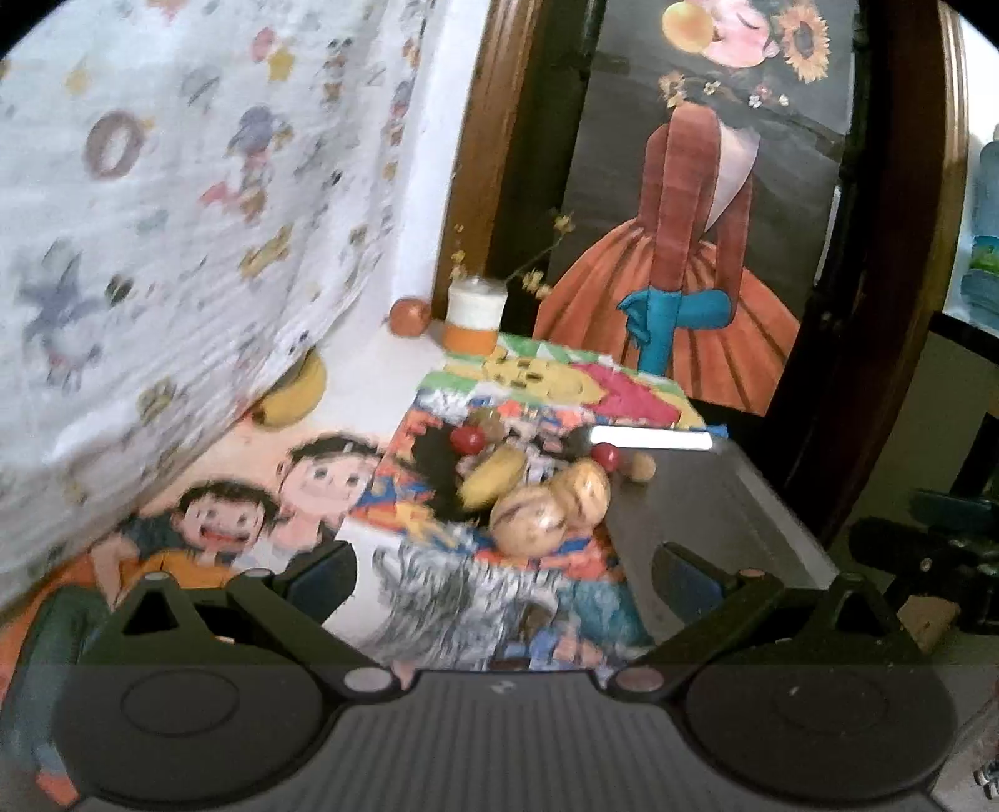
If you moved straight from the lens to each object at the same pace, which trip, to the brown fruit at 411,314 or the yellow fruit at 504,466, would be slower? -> The brown fruit
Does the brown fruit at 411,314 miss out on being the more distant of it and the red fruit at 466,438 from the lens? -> No
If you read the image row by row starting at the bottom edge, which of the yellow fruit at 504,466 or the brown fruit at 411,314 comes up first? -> The yellow fruit
